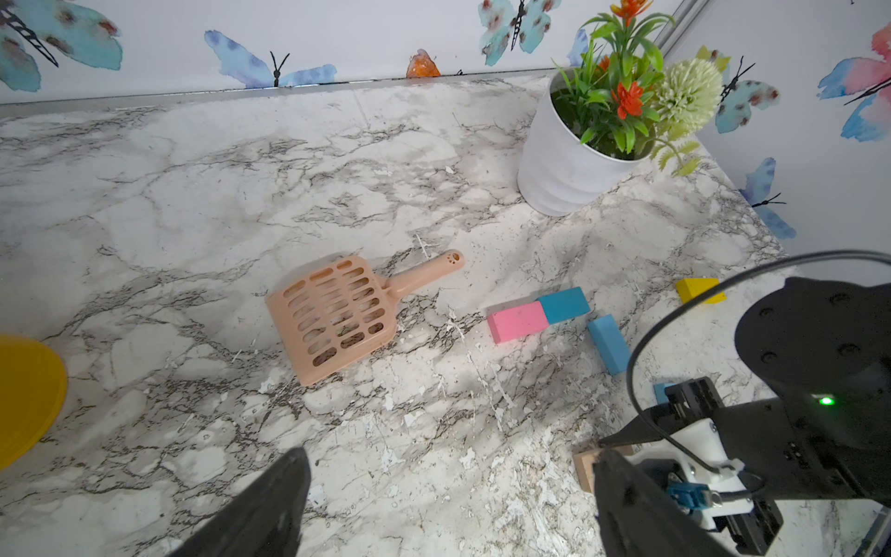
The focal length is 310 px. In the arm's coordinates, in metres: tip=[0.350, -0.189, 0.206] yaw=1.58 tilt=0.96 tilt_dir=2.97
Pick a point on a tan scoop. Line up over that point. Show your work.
Tan scoop: at (332, 312)
Going straight down, the gripper lands at: (391, 455)
Error right in the picture: about -0.062 m
Error up in the picture: about 0.106 m
Picture right, in the arm's axes = (cos(yaw), sin(yaw)) = (cos(1.58), sin(1.58)) = (-0.009, 1.000)
Picture up, in the arm's axes = (-sin(yaw), cos(yaw)) = (-1.000, -0.009)
Move = error right * picture right + error up * picture up = -0.062 * (-0.009, 1.000) + 0.106 * (-1.000, -0.009) = (-0.105, -0.063) m
Goal = tip + move = (0.350, -0.189) + (-0.105, -0.063) = (0.245, -0.252) m
Distance to move = sqrt((-0.105)^2 + (-0.063)^2) = 0.122 m
Lined up to begin with (within 0.02 m)? 0.122 >= 0.02, so no
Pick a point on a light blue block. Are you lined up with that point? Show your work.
Light blue block: at (604, 331)
Going straight down, the gripper lands at: (391, 455)
Error right in the picture: about 0.224 m
Error up in the picture: about 0.115 m
Picture right, in the arm's axes = (cos(yaw), sin(yaw)) = (cos(1.58), sin(1.58)) = (-0.009, 1.000)
Picture up, in the arm's axes = (-sin(yaw), cos(yaw)) = (-1.000, -0.009)
Move = error right * picture right + error up * picture up = 0.224 * (-0.009, 1.000) + 0.115 * (-1.000, -0.009) = (-0.117, 0.223) m
Goal = tip + move = (0.350, -0.189) + (-0.117, 0.223) = (0.233, 0.034) m
Distance to move = sqrt((-0.117)^2 + 0.223^2) = 0.252 m
Lined up (within 0.02 m)? 0.252 >= 0.02, so no
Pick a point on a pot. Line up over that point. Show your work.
Pot: at (567, 172)
Going straight down, the gripper lands at: (391, 455)
Error right in the picture: about 0.157 m
Error up in the picture: about 0.251 m
Picture right, in the arm's axes = (cos(yaw), sin(yaw)) = (cos(1.58), sin(1.58)) = (-0.009, 1.000)
Picture up, in the arm's axes = (-sin(yaw), cos(yaw)) = (-1.000, -0.009)
Move = error right * picture right + error up * picture up = 0.157 * (-0.009, 1.000) + 0.251 * (-1.000, -0.009) = (-0.252, 0.155) m
Goal = tip + move = (0.350, -0.189) + (-0.252, 0.155) = (0.098, -0.034) m
Distance to move = sqrt((-0.252)^2 + 0.155^2) = 0.296 m
Lined up to begin with (within 0.02 m)? 0.296 >= 0.02, so no
